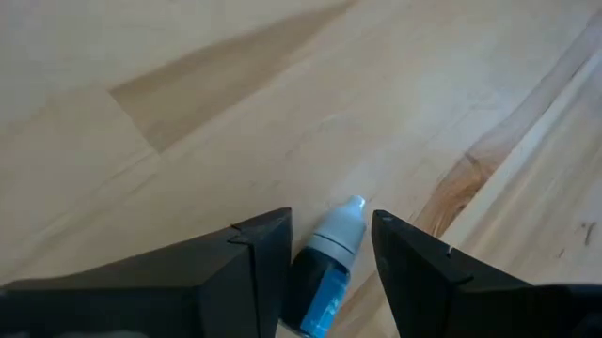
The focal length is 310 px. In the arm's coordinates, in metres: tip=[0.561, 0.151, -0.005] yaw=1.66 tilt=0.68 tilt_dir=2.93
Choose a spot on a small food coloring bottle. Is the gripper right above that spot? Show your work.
Small food coloring bottle: at (324, 268)
Going straight down, the gripper lands at: (336, 220)
Error right in the image ~ -0.009 m
Error up in the image ~ -0.015 m
Image right, in the arm's axes = (cos(yaw), sin(yaw)) = (cos(1.66), sin(1.66)) = (-0.089, 0.996)
Image up, in the arm's axes = (-sin(yaw), cos(yaw)) = (-0.996, -0.089)
Move = error right * image right + error up * image up = -0.009 * (-0.089, 0.996) + (-0.015) * (-0.996, -0.089) = (0.016, -0.008) m
Target = tip + move = (0.561, 0.151) + (0.016, -0.008) = (0.577, 0.143) m
Distance to move = sqrt(0.016**2 + (-0.008)**2) = 0.018 m
Lined up (within 0.02 m)? 0.018 < 0.02, so yes
